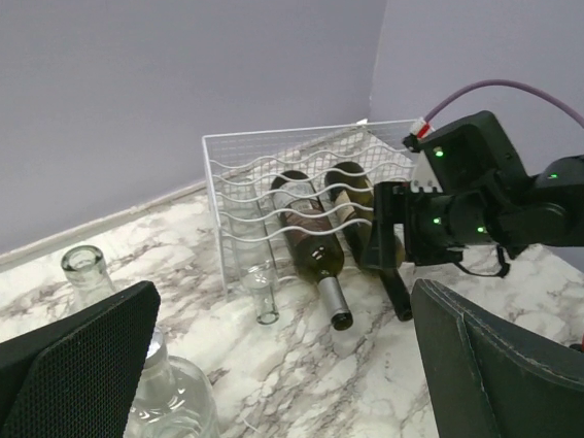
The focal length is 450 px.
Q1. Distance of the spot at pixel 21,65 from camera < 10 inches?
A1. No

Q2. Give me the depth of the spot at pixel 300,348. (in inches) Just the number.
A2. 22.8

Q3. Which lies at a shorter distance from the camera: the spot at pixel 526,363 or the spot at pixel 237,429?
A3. spot at pixel 526,363

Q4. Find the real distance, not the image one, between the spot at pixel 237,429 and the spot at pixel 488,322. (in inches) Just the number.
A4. 18.2

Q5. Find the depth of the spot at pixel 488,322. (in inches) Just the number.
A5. 4.0

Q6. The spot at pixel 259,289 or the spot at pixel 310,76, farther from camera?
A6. spot at pixel 310,76

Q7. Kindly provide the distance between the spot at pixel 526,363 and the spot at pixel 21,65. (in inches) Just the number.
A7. 25.3

